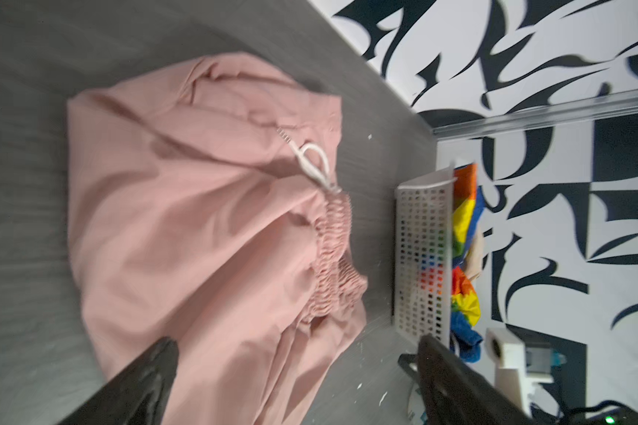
1. For the next grasp on the basket @ (423, 248), shift left or shift right?
right
2. What's the camera depth reading for the basket @ (423, 248)? Round it.
43 centimeters
